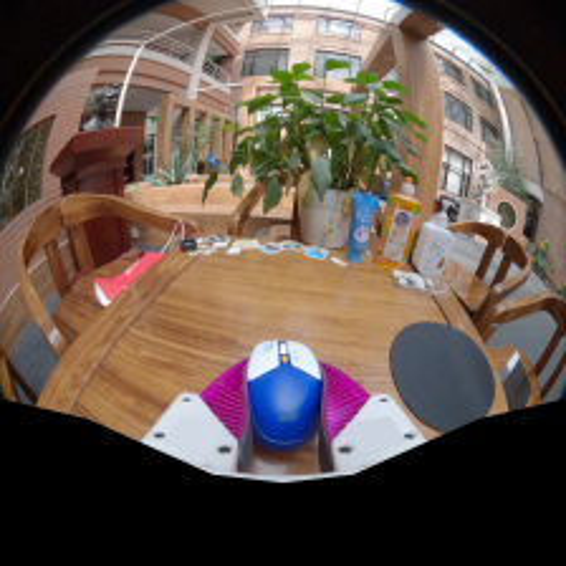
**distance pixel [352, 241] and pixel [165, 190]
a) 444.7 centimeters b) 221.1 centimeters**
b

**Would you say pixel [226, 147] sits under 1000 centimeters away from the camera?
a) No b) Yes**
b

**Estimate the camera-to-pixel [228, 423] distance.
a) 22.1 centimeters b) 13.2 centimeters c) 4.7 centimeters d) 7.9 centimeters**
d

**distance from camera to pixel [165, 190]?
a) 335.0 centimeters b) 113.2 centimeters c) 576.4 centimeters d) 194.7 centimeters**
d

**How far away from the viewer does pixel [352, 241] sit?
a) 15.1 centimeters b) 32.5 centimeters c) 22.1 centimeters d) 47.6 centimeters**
d

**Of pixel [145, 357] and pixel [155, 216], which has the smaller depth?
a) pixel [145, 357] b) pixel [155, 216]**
a

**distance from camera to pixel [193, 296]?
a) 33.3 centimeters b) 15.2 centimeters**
a

